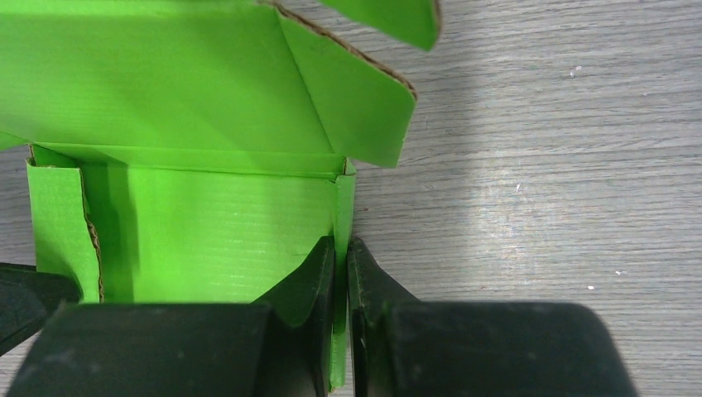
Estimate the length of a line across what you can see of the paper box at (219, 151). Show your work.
Real span ≈ 13.7 cm
Edge pixels: (31, 151), (399, 151)
Apparent span = 399 - 31 = 368 px
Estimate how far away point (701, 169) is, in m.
0.133
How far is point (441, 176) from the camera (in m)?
0.144
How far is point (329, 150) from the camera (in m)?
0.116
